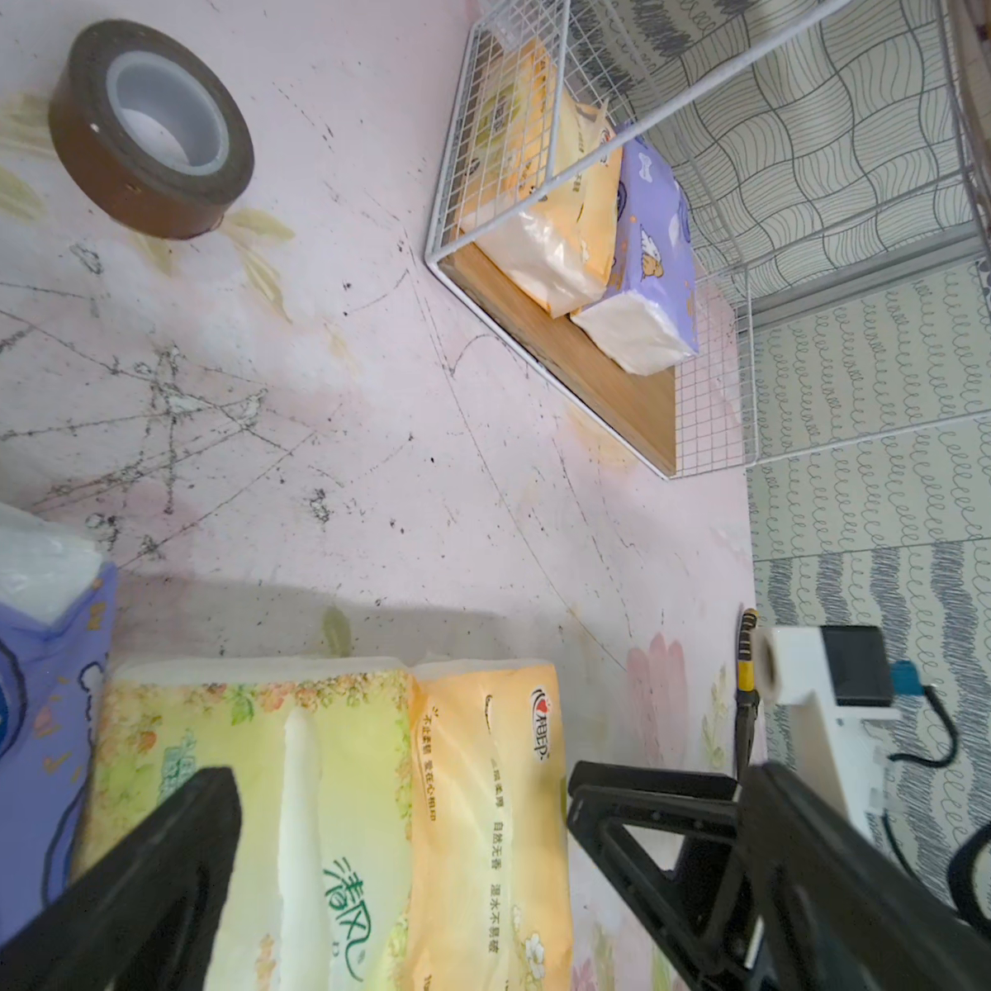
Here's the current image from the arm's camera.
How far off is the brown tape roll from whoever took this picture? Report lengths in cm. Looks like 19.2 cm.
To get my fingers lined up with the brown tape roll, which way and how far do I move sideways? Report lengths in cm. I'd say 11.9 cm left.
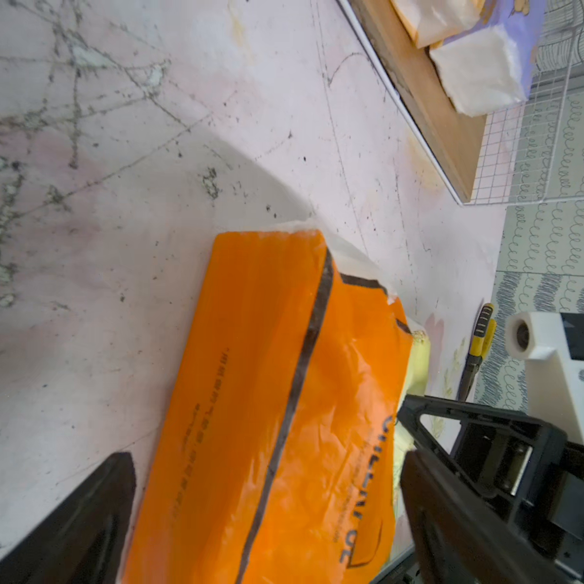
How far off is the orange pack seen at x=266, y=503 from whoever took this picture? Report lengths in cm. Looks like 10.9 cm.
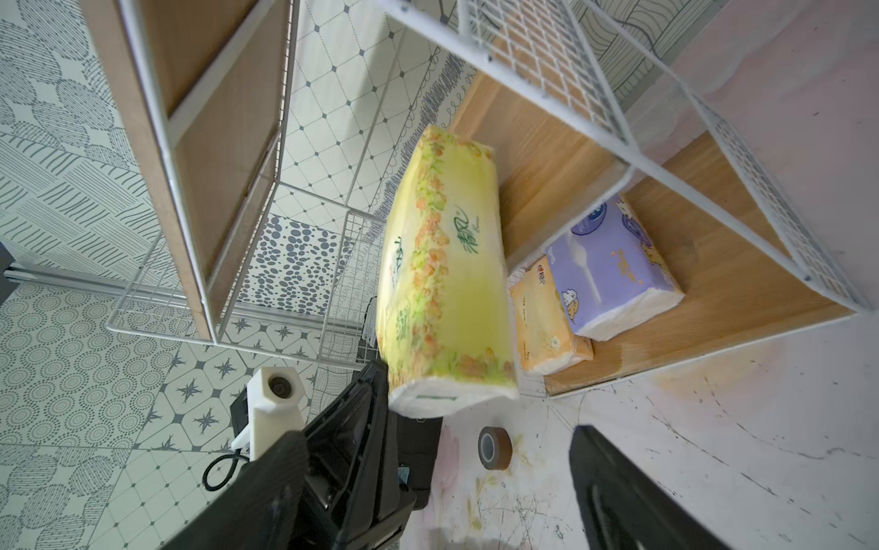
How far off is the purple pack from whoever took this picture? Report lengths in cm. Looks like 30.3 cm.
